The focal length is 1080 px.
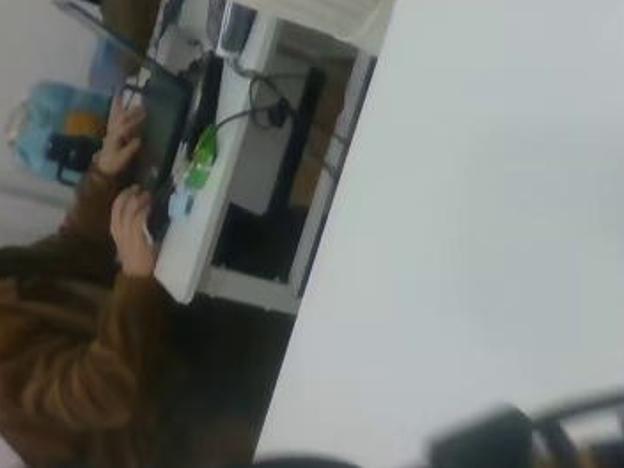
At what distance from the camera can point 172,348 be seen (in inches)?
83.70

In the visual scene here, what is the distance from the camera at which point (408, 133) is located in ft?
2.781

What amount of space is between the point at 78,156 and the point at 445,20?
83.90 inches

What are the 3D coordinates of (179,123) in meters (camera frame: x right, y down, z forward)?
(-0.281, -0.237, 2.325)

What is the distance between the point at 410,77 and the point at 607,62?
276 millimetres

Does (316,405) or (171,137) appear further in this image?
(171,137)

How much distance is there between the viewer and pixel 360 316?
2.756 feet

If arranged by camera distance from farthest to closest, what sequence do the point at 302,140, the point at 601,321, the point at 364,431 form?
the point at 302,140 > the point at 364,431 > the point at 601,321

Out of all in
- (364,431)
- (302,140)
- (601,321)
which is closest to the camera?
(601,321)

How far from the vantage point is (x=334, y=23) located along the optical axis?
3.630ft

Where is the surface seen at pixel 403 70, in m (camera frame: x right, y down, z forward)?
(0.076, -0.136, 0.891)

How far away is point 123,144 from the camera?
102.11 inches

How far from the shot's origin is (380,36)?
44.14 inches

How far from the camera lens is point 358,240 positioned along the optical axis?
2.890 ft

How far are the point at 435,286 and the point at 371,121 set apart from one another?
0.760 feet

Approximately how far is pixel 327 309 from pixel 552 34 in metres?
0.328

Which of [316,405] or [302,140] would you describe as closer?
[316,405]

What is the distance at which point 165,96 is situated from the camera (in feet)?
8.141

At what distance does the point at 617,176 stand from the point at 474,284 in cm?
14.5

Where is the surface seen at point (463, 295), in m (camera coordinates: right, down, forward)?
(0.099, 0.040, 0.699)

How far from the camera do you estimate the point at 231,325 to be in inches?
84.14

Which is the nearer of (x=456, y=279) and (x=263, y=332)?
(x=456, y=279)

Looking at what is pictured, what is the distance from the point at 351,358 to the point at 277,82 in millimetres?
1173
